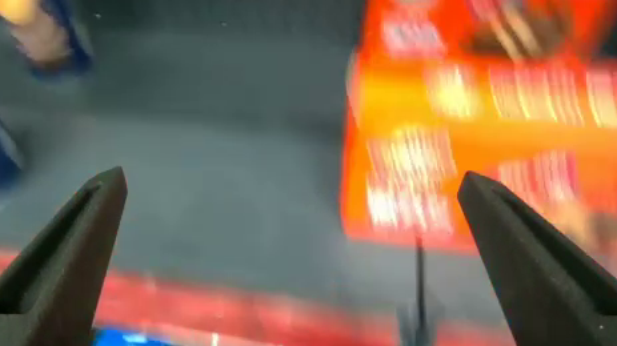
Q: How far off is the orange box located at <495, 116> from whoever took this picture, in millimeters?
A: 221 mm
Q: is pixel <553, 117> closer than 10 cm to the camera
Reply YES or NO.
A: NO
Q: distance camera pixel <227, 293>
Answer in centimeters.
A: 26.7 cm
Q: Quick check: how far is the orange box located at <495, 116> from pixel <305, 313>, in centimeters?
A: 15.0 cm
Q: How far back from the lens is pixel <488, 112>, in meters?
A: 0.221 m
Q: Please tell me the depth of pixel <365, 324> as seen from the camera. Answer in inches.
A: 10.1 in
